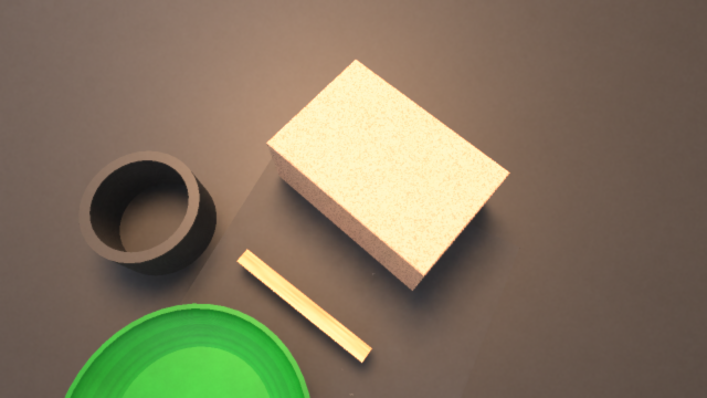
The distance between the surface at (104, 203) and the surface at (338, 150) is 198 mm.
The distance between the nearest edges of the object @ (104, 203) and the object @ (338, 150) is 62 mm.
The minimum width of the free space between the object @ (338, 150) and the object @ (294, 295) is 58 mm.
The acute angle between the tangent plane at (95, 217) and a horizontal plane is 89°.
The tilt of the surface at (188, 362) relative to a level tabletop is 0°.
